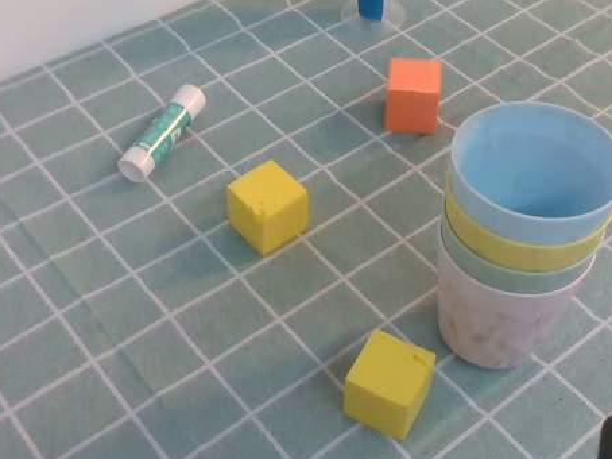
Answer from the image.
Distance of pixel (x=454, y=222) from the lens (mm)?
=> 372 millimetres
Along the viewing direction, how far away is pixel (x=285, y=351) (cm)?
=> 45.3 centimetres
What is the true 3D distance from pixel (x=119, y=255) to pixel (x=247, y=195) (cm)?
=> 8.8 centimetres
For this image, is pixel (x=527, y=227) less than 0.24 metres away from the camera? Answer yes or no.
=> no
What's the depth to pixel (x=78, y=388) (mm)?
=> 441 millimetres
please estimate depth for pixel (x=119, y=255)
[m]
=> 0.502 metres
